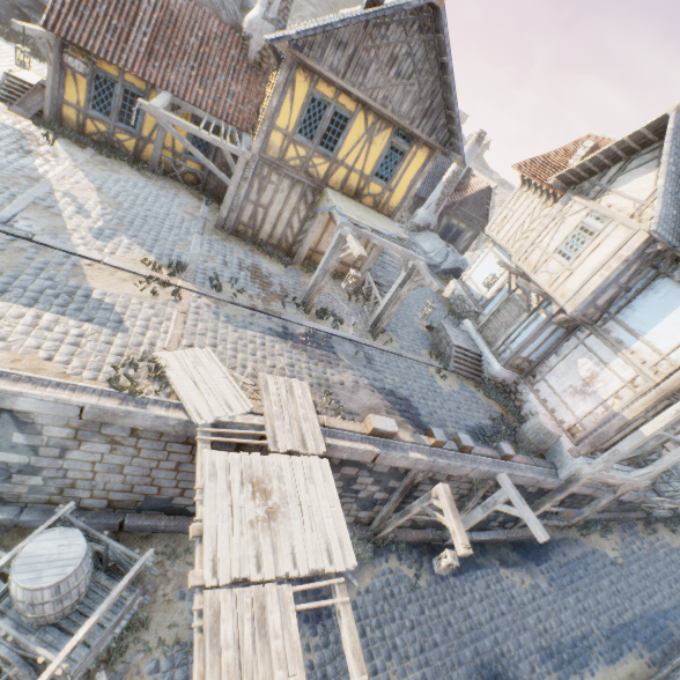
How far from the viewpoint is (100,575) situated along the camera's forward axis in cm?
656

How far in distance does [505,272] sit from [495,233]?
2.18 meters

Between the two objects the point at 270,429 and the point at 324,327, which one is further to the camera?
the point at 324,327

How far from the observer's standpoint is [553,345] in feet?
44.4

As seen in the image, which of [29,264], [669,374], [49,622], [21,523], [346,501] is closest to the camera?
[49,622]

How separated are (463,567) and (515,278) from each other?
10338mm

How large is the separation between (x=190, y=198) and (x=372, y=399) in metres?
10.5

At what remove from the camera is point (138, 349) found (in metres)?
7.51

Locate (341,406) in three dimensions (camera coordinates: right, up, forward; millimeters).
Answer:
(39, -1610, 8998)

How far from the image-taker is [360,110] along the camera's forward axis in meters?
11.8

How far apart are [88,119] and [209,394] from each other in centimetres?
1238

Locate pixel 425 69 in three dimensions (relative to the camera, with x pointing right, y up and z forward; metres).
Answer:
(2.58, 8.22, 11.17)

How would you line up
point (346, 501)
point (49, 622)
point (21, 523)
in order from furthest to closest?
point (346, 501) > point (21, 523) > point (49, 622)

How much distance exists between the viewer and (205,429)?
665cm

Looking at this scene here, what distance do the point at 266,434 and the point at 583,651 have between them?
11859mm

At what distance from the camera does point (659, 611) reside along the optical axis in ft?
42.4

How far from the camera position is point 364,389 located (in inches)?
409

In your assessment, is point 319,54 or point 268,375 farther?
point 319,54

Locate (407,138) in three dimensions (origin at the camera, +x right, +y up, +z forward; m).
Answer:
(2.31, 6.89, 12.56)

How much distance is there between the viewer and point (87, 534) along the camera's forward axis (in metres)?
6.44

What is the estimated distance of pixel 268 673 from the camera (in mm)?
4491

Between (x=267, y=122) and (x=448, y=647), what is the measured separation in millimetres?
15616

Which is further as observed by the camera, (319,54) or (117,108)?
(117,108)
